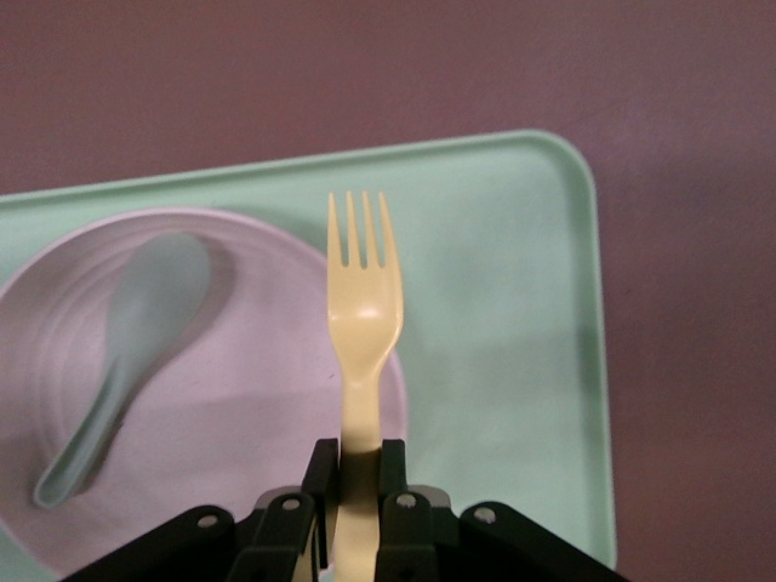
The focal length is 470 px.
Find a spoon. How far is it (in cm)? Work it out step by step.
Location: (160, 294)
Endpoints: (41, 505), (191, 235)
Span in the image = √((191 − 41)² + (505 − 235)²) = 309 px
Actual span ≈ 15.1 cm
Depth = focal length × actual span ÷ span in the image = 470 × 15.1 ÷ 309 = 23.0 cm
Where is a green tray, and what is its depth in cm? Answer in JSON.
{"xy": [502, 357], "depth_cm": 24.5}
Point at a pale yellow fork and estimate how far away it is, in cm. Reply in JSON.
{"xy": [365, 291], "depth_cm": 16.2}
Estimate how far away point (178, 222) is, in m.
0.211
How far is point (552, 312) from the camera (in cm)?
24.4
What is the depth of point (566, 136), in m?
0.234
